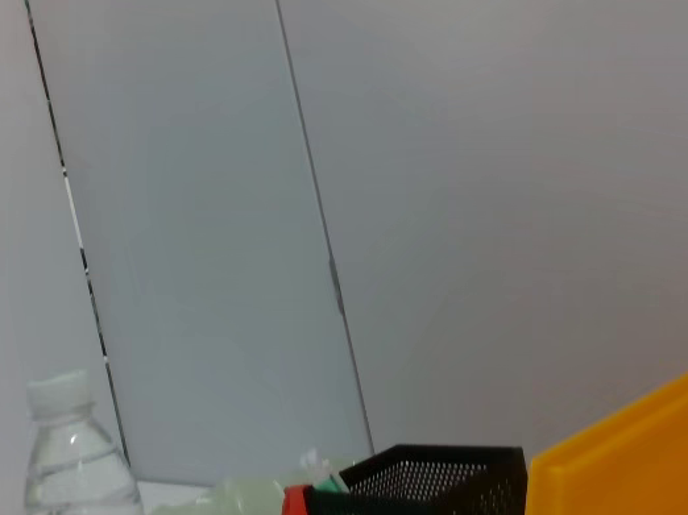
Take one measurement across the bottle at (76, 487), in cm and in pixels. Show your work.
Real size: about 5.5 cm
Edges: (25, 497), (134, 477)
Apparent size = sqrt((134 - 25)^2 + (497 - 477)^2) = 111 px
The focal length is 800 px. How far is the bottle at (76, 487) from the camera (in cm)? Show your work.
Distance from the camera = focal length * real size / apparent size = 800 * 5.5 / 111 = 39.6 cm
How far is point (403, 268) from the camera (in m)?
0.613
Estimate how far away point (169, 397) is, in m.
0.878
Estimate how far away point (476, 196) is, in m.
0.557
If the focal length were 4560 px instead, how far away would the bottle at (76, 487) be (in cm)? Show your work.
Distance from the camera = focal length * real size / apparent size = 4560 * 5.5 / 111 = 225.9 cm
